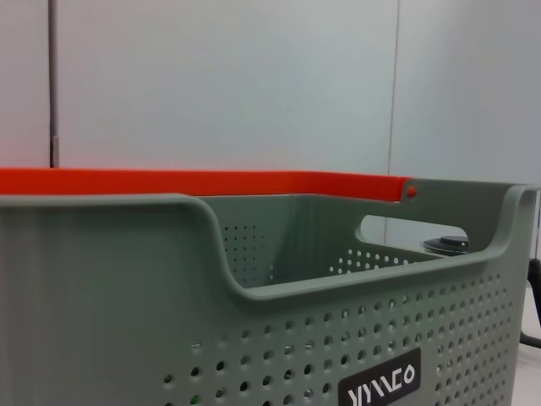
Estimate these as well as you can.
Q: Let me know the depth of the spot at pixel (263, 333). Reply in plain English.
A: Seen from the camera, the spot at pixel (263, 333) lies at a depth of 19.9 centimetres.
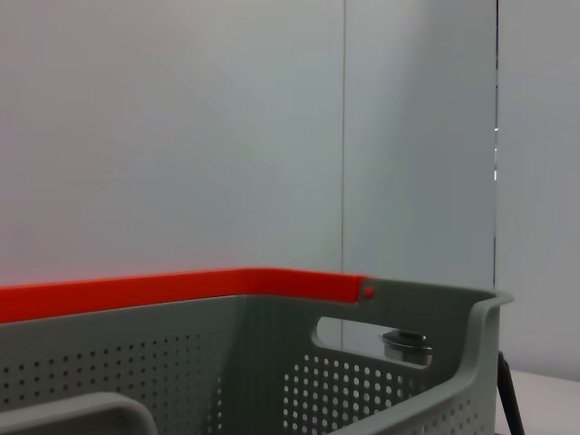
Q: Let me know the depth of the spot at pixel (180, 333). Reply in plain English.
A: Seen from the camera, the spot at pixel (180, 333) lies at a depth of 46.1 centimetres.
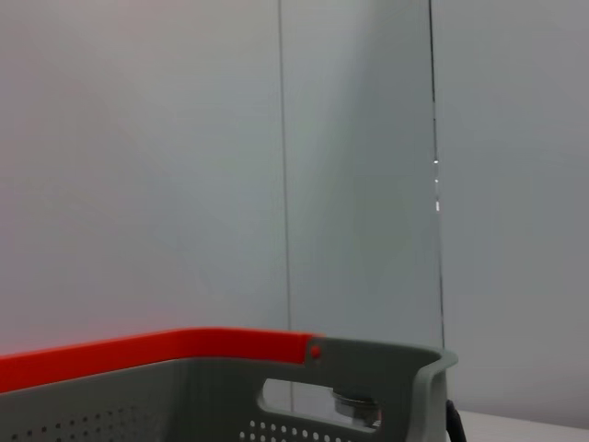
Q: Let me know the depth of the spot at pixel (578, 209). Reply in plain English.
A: Seen from the camera, the spot at pixel (578, 209) lies at a depth of 82.9 centimetres.
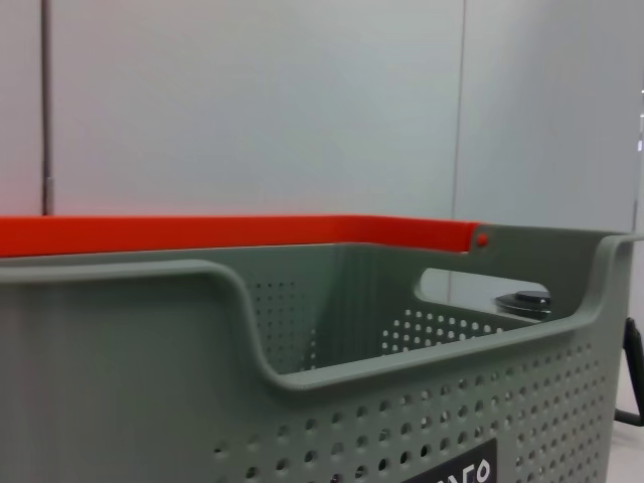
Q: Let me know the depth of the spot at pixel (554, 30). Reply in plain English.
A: Seen from the camera, the spot at pixel (554, 30) lies at a depth of 71.9 centimetres.
